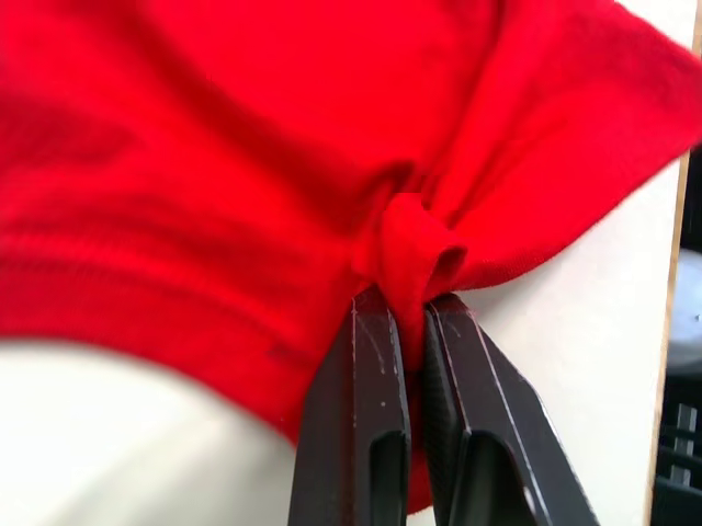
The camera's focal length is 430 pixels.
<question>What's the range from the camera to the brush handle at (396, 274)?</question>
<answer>The camera can't see the brush handle from here.</answer>
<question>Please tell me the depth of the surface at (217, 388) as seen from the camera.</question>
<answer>Approximately 0.095m.</answer>
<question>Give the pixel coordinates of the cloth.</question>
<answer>(411, 251)</answer>
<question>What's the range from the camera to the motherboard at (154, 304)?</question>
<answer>This photo doesn't show any motherboard.</answer>
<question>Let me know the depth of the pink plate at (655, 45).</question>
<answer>I don't see a pink plate.</answer>
